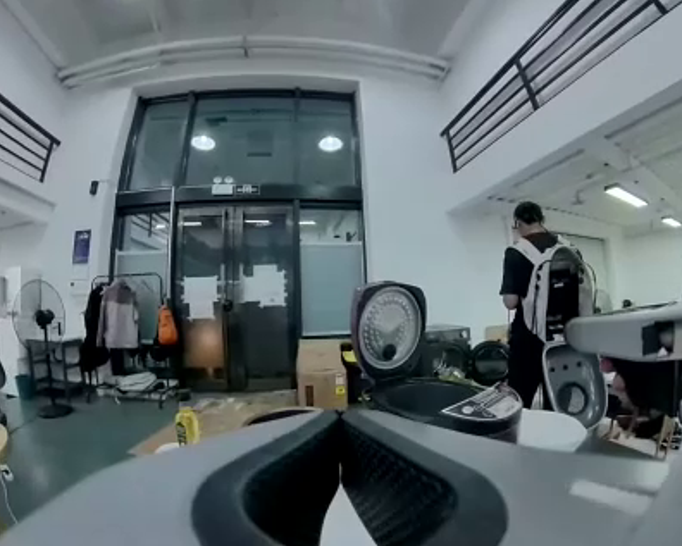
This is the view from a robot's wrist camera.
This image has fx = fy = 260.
Q1. From the viewpoint of this shot, is the cooker at pixel (450, 398) under 1 ft away? Reply YES or NO.
A1. NO.

Q2. Out of pixel (381, 376) and pixel (112, 386), which is closer in?
A2. Pixel (381, 376).

Q3. Between the cooker at pixel (450, 398) and pixel (381, 376), how far is it?
A3. 0.6 ft.

